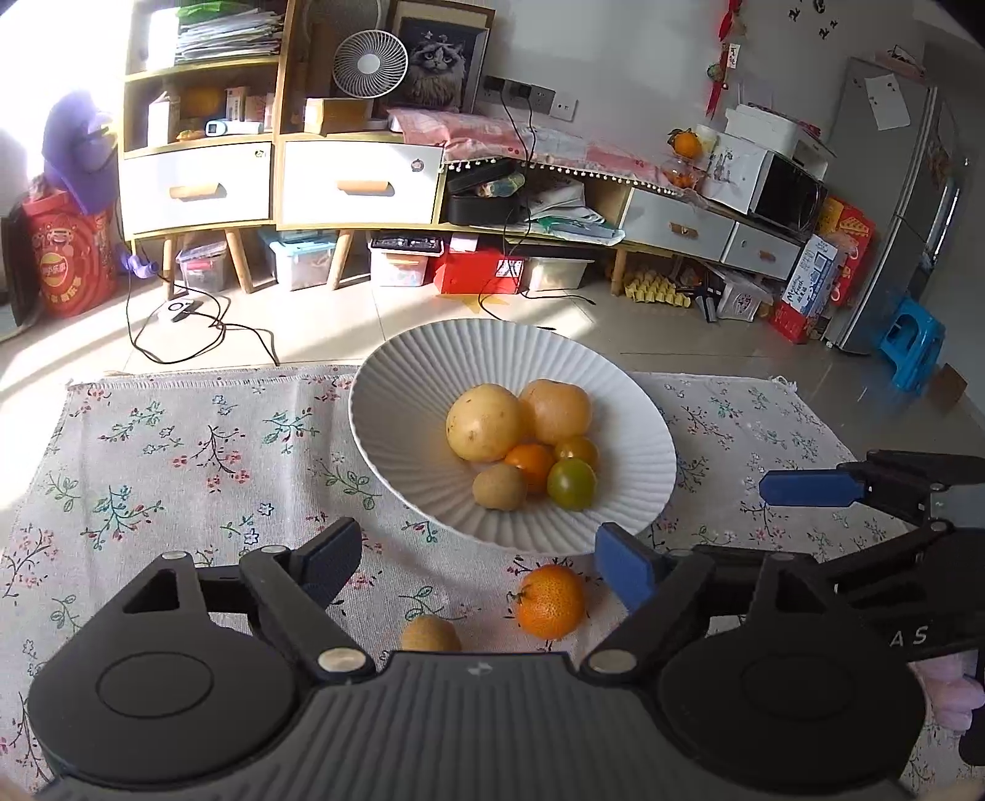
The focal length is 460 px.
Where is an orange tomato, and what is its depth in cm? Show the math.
Pixel: (535, 460)
Opposite edges: (519, 444), (546, 481)
Size in pixels = sqrt((546 - 519)^2 + (481 - 444)^2) = 46 px
Physical size ≈ 2.6 cm
Distance from the camera = focal length * physical size / size in pixels = 460 * 2.6 / 46 = 26.0 cm
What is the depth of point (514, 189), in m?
0.994
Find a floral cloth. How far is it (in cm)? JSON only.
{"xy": [213, 466], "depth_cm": 24.1}
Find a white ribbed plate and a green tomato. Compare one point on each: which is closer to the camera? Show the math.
White ribbed plate: pixel (405, 390), depth ≈ 29.7 cm
Green tomato: pixel (569, 479), depth ≈ 24.5 cm
Comparison: 24.5 < 29.7
Answer: green tomato
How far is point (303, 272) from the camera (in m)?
1.049
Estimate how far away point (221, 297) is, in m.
0.985
